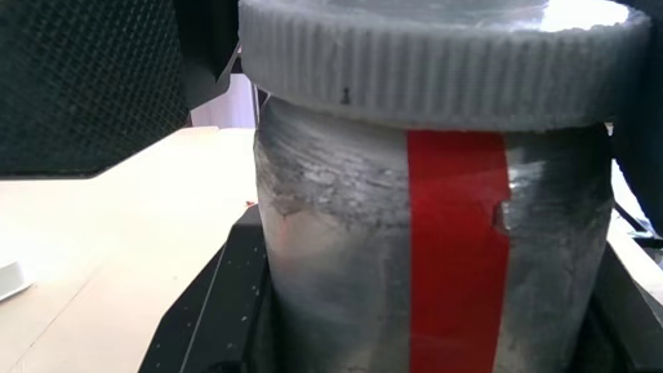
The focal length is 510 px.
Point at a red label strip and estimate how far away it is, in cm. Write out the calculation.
Position in the image: (455, 292)
Edges: (411, 309), (503, 310)
Size in the image = sqrt((503 - 411)^2 + (310 - 309)^2) = 92 px
Physical size: about 1.0 cm
Depth = focal length * physical size / size in the image = 510 * 1.0 / 92 = 5.5 cm
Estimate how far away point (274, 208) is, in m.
0.06
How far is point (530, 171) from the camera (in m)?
0.06
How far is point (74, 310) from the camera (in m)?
0.33
